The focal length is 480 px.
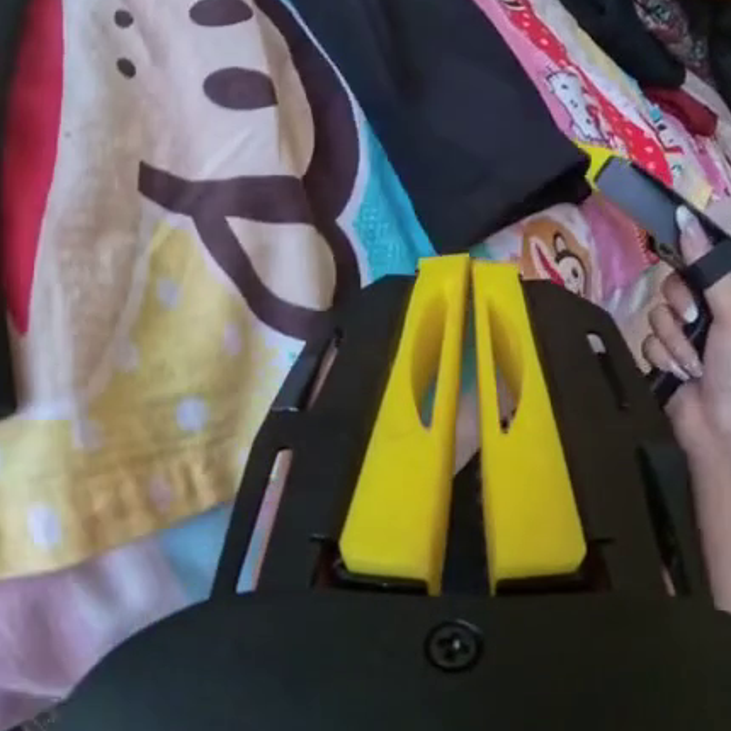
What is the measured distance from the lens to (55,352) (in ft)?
0.41

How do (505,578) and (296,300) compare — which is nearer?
(505,578)

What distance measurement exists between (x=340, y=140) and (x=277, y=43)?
6.9 cm

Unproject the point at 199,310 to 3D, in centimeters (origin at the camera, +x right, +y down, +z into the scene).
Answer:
(-5.5, -1.7, 15.8)

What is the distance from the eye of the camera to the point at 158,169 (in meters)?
0.16

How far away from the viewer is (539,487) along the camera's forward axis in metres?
0.07

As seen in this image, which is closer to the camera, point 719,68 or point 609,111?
point 609,111

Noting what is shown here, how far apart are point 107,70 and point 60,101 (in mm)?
26

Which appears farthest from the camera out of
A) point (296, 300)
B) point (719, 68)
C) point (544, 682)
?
point (719, 68)

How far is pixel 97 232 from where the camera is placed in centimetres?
14.2

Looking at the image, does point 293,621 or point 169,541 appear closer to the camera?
point 293,621

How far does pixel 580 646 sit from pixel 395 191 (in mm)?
225

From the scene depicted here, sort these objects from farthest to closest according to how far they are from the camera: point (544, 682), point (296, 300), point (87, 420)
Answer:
1. point (296, 300)
2. point (87, 420)
3. point (544, 682)

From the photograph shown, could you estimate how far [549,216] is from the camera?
29.5 centimetres

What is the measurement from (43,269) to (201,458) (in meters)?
0.07

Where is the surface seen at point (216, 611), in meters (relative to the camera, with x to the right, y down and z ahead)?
(-0.021, 0.032, 0.060)

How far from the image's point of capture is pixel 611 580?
0.06 metres

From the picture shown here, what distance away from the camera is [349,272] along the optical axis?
201mm

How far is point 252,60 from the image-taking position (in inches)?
7.36

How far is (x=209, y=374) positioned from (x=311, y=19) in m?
0.23

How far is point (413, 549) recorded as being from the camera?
0.228 feet

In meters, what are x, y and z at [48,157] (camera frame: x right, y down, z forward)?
(-0.109, -0.061, 0.135)

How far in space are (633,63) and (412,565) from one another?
1032 mm
